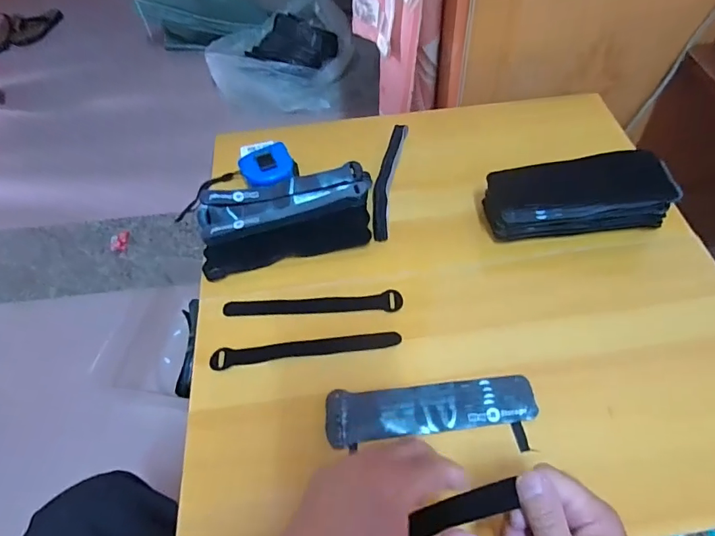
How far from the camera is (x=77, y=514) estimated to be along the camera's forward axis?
453 millimetres

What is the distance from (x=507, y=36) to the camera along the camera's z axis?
0.71 m

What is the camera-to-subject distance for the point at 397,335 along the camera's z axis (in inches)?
19.58

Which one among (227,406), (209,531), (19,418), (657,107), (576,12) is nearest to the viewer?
(209,531)

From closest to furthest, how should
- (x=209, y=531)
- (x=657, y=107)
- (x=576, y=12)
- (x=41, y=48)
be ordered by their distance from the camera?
(x=209, y=531) → (x=576, y=12) → (x=657, y=107) → (x=41, y=48)

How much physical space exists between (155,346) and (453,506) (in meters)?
0.88

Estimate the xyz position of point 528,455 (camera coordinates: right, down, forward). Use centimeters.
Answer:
(15.8, 17.3, 42.1)

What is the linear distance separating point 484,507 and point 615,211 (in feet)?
1.20

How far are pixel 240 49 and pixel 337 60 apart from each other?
325mm

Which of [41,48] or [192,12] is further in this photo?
[41,48]

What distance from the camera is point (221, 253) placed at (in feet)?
1.90

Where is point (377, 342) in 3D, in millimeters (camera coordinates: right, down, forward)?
(22, 80, 495)

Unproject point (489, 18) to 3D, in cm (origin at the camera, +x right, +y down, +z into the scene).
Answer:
(19.5, -36.9, 68.0)

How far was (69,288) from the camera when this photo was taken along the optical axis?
1185 mm

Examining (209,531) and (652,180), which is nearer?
(209,531)

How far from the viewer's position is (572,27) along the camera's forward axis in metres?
0.71

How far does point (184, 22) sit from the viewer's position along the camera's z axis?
1634 mm

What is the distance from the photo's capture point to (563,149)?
628 mm

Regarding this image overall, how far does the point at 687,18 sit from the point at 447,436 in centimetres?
73.1

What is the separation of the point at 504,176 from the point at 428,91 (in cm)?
44.7

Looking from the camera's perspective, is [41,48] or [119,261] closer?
[119,261]

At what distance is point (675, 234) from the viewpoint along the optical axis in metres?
0.54

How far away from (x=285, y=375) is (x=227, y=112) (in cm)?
126.2
